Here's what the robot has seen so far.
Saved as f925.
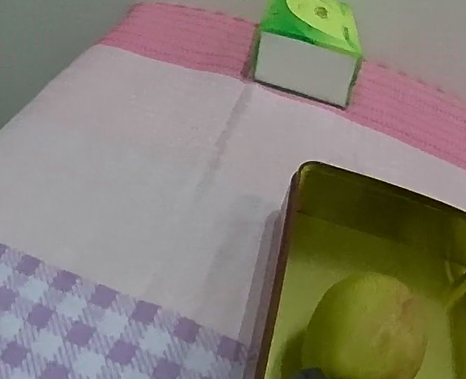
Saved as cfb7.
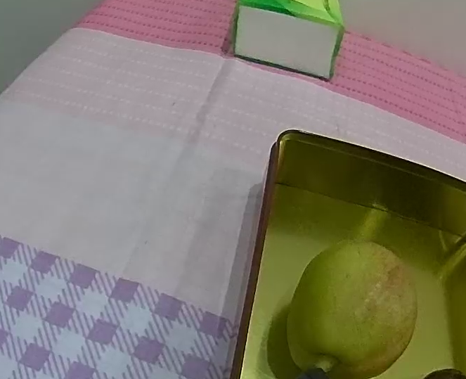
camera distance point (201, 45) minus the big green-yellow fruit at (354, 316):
227 millimeters
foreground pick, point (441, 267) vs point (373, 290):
Point (373, 290)
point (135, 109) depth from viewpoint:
319 millimeters
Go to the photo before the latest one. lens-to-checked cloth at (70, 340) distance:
202 millimeters
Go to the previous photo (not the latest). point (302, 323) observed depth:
236 millimeters
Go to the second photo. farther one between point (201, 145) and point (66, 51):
Point (66, 51)
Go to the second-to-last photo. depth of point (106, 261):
240 millimeters
